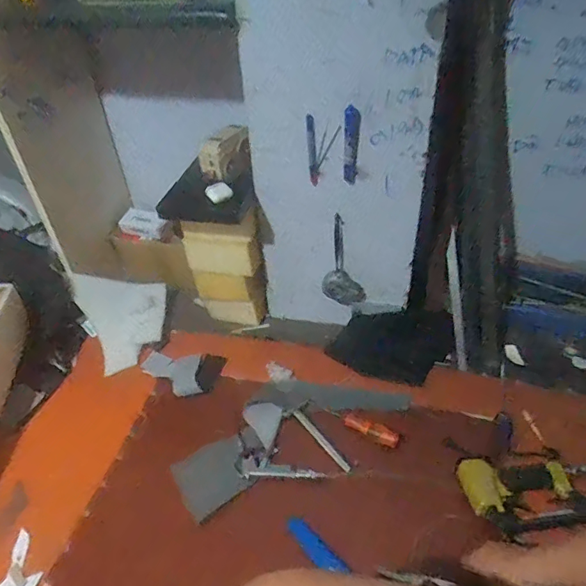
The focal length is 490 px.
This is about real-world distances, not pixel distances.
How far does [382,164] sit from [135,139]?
2.039 feet

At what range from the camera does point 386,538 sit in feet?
2.58

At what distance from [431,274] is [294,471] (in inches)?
19.37

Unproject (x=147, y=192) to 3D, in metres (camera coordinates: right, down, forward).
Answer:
(-0.375, -0.258, 1.254)

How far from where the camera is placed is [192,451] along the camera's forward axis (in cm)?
90.5

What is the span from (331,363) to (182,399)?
31.2 cm

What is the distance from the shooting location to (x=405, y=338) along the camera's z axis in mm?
1104

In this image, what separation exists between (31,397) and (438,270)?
2.971 ft

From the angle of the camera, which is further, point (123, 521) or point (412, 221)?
point (412, 221)

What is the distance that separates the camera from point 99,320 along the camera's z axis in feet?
3.67

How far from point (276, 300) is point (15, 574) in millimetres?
685

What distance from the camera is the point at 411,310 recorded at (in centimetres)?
107.3

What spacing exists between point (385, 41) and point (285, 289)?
0.54m

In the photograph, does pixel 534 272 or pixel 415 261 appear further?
pixel 534 272

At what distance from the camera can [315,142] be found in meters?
0.86

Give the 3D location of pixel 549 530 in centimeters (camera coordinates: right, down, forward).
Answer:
(39.7, 36.6, 75.2)

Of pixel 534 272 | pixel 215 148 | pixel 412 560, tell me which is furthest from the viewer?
pixel 534 272

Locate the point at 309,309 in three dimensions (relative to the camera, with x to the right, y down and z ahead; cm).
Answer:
(3.8, 3.9, 112.4)

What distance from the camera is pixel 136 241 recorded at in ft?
4.01

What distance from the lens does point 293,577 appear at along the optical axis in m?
0.41

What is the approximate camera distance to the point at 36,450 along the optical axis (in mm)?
932

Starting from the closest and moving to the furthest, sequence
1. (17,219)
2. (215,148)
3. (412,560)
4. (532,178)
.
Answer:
(412,560)
(215,148)
(532,178)
(17,219)
